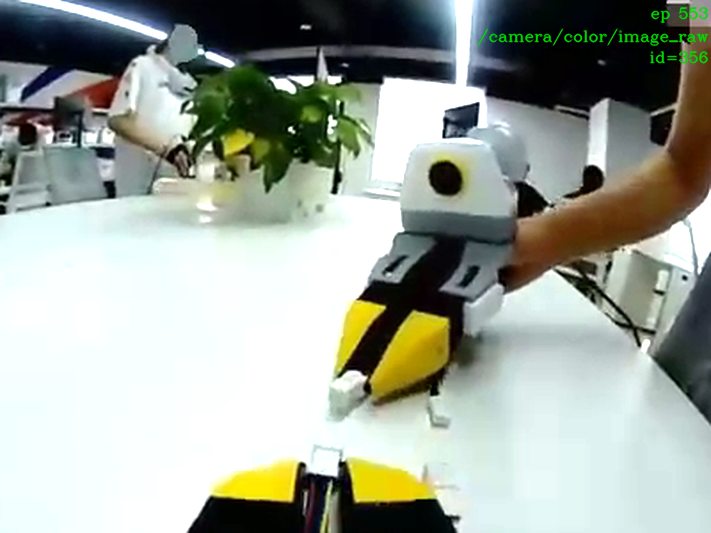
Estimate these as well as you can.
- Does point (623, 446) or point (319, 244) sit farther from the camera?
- The more distant is point (319, 244).
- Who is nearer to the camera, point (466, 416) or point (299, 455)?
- Closer: point (299, 455)
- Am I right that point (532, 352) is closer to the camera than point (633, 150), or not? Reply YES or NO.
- YES
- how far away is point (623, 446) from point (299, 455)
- 16.1 cm
